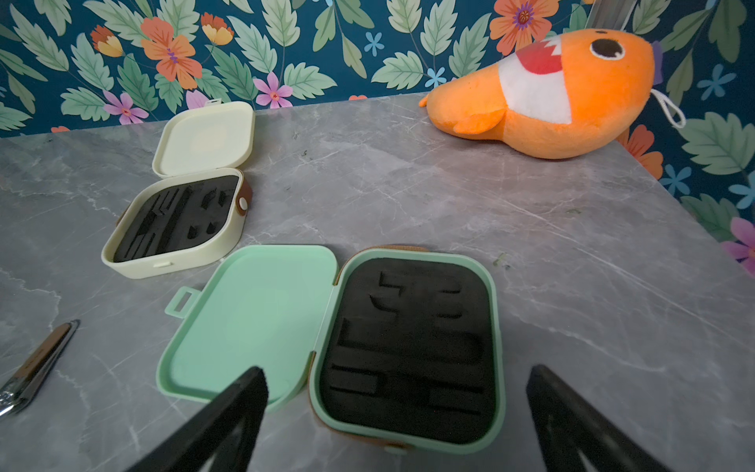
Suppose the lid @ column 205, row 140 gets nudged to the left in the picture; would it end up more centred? No.
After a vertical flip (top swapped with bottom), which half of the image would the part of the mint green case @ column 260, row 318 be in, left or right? Left.
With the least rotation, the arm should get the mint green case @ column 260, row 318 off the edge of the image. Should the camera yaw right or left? Right.
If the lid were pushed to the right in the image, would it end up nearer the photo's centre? Yes.
